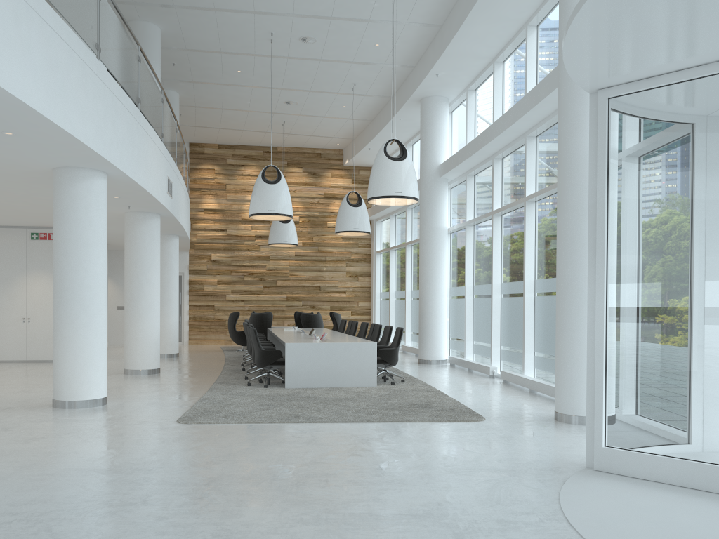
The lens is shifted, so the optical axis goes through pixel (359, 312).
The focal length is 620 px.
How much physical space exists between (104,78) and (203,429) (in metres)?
4.35

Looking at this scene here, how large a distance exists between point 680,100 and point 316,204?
676 inches

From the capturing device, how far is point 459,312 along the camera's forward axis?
14.5 m

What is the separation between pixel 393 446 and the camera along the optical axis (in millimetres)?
5960

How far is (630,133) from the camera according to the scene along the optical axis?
4947mm

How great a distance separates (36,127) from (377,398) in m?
5.41

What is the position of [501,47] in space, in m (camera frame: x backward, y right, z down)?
(-11.54, 2.64, -4.92)

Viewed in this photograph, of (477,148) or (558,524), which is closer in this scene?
(558,524)

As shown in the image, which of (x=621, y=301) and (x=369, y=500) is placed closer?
(x=369, y=500)

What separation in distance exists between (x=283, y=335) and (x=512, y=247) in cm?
478

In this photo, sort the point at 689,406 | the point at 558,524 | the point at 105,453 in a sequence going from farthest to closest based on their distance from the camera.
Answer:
the point at 105,453
the point at 689,406
the point at 558,524

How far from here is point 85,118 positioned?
22.4 ft

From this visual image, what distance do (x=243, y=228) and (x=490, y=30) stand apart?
39.3 ft

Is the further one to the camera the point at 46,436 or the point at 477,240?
the point at 477,240

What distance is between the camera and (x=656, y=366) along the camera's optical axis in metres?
4.81

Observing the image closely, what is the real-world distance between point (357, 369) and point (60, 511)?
21.1 ft

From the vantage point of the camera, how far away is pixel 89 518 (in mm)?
3909

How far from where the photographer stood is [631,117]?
16.2ft

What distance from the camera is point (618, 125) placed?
501cm

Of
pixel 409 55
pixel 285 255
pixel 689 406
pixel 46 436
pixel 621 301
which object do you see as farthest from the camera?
pixel 285 255

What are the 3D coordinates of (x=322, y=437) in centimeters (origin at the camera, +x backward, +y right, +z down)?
(-635, -38, 128)

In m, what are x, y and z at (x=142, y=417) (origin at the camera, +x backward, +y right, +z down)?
(-7.38, -2.58, 1.25)

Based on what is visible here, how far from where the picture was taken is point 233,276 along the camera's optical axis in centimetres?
2090
